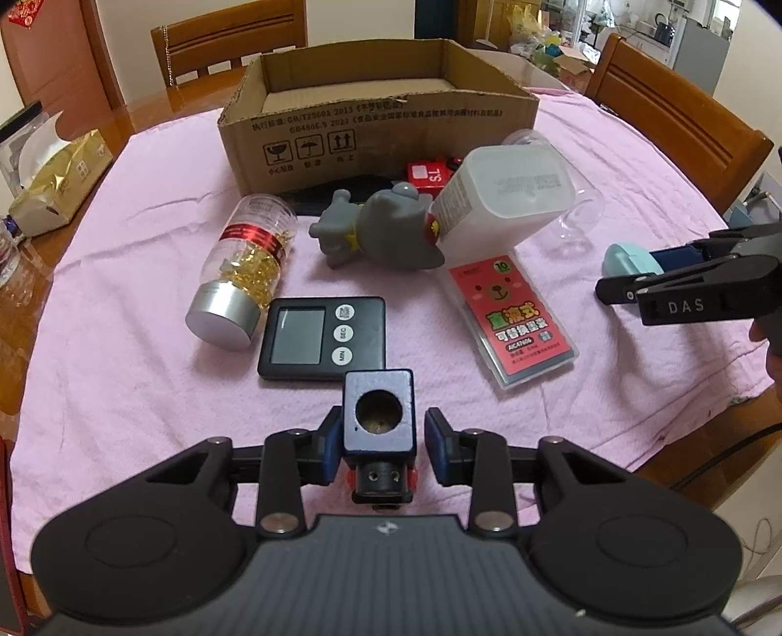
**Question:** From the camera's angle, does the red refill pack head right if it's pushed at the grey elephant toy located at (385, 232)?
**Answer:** no

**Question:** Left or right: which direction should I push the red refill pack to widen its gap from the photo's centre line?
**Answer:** right

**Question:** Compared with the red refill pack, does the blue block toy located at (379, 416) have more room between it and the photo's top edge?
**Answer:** yes

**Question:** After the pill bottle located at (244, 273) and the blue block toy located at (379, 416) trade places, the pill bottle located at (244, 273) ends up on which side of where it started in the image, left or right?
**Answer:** right

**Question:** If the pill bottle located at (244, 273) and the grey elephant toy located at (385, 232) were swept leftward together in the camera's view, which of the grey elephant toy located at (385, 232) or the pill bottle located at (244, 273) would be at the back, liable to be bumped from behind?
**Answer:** the grey elephant toy

